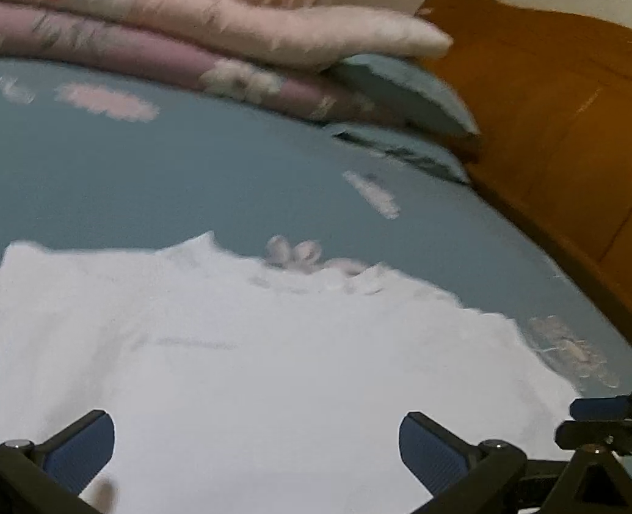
Question: Find the distance between the surface at x=507, y=343 and the camera. (Unit: mm) Roughly is fine. Reply in plain English.
Answer: The surface at x=507, y=343 appears at a camera distance of 420 millimetres.

Question: Between the surface at x=421, y=200 and the surface at x=507, y=343, how far is it in mm? Roughly is fine. Reply in plain English.
Answer: As the crow flies, the surface at x=507, y=343 to the surface at x=421, y=200 is 403 millimetres.

Question: Find the distance between the surface at x=386, y=392 and the camera. (Unit: mm) Roughly is fine. Reply in plain English.
Answer: The image puts the surface at x=386, y=392 at a depth of 278 millimetres.

Question: the depth at the surface at x=421, y=200 in mm? Roughly is fine. Reply in plain English.
Answer: The z-distance from the camera to the surface at x=421, y=200 is 780 millimetres.

Question: Please compute the straight-line distance between the surface at x=342, y=102 and the surface at x=120, y=349. (Unit: mm) Roughly is fine. Reply in plain English.
Answer: Straight-line distance, the surface at x=342, y=102 to the surface at x=120, y=349: 872 millimetres.

Question: Distance from camera: which is greater, the surface at x=120, y=349 or the surface at x=86, y=170? Reply in plain English.
Answer: Checking the surface at x=120, y=349 against the surface at x=86, y=170, the farther from the camera turns out to be the surface at x=86, y=170.

